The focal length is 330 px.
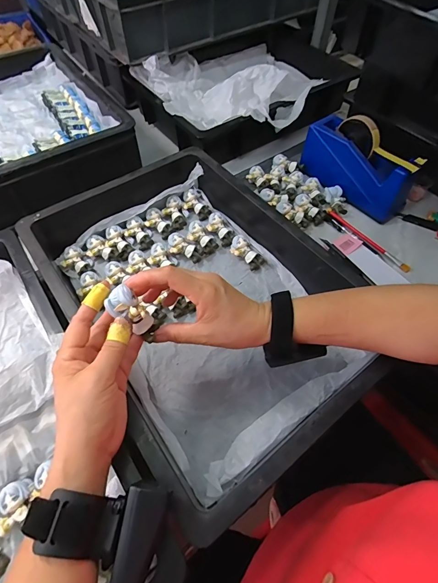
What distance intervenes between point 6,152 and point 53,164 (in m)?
0.155

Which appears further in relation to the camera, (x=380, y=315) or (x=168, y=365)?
(x=168, y=365)

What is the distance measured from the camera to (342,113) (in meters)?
0.756

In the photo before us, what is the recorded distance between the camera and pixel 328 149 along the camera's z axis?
578 mm

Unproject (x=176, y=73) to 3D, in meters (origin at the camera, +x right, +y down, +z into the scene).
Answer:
(-0.098, -0.498, 0.726)

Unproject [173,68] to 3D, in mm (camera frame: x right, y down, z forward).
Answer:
(-103, -508, 724)

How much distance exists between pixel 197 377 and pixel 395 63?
0.554m

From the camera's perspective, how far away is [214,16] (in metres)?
0.673

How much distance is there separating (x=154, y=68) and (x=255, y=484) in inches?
28.90

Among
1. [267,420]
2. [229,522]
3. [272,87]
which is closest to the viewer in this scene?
[229,522]

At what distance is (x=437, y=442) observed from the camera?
62.6 centimetres

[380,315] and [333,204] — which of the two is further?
[333,204]

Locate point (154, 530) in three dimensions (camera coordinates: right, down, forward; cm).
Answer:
(-4.7, 17.5, 25.0)

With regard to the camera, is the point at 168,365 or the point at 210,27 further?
the point at 210,27

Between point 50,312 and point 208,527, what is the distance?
27.3cm

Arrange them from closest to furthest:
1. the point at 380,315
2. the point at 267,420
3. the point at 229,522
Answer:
the point at 229,522 → the point at 380,315 → the point at 267,420

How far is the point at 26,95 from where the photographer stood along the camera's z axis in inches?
28.02

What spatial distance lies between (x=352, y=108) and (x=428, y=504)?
681mm

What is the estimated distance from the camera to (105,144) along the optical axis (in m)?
0.556

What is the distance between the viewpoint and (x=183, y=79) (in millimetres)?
730

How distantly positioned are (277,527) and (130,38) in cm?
85.1

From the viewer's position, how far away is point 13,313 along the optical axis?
0.389m

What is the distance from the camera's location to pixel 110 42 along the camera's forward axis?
0.661m
